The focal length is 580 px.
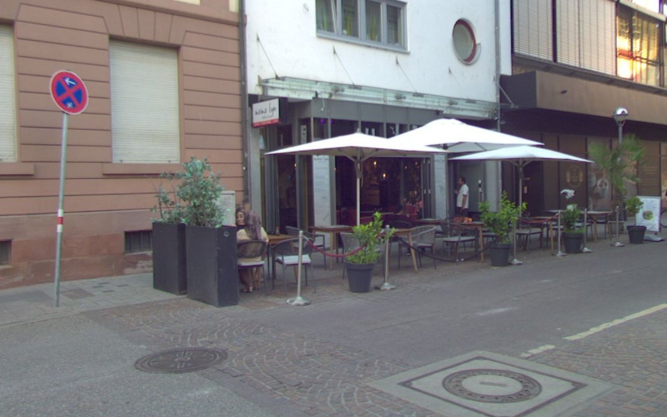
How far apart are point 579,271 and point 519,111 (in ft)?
26.5

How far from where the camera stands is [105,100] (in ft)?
32.9

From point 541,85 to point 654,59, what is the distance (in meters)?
11.1

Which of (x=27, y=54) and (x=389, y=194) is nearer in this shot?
(x=27, y=54)

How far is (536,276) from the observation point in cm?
929

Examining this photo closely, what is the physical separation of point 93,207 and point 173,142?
1944mm

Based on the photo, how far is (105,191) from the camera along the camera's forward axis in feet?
33.0

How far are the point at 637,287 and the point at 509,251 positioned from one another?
269cm

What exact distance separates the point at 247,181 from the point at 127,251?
2.60m

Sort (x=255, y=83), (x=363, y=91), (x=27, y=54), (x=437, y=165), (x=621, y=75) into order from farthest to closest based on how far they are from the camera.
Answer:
(x=621, y=75), (x=437, y=165), (x=363, y=91), (x=255, y=83), (x=27, y=54)

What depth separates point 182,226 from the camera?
8357 mm

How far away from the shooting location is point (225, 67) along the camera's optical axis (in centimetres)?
1141

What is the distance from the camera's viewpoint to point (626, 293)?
7607mm

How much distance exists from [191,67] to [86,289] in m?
4.41

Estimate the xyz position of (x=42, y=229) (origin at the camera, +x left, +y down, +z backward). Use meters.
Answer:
(4.62, 0.32, -9.43)

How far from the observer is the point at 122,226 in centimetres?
1021

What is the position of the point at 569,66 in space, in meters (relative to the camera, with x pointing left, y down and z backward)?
(-8.07, -4.70, -19.12)

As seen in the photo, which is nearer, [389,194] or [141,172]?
[141,172]

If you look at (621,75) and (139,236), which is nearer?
(139,236)

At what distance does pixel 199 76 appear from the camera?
11056 millimetres

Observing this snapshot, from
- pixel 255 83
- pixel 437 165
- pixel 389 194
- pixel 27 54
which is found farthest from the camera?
pixel 389 194

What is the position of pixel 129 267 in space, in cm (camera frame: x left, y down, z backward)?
(354, 100, -1030)

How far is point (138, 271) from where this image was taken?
34.1ft
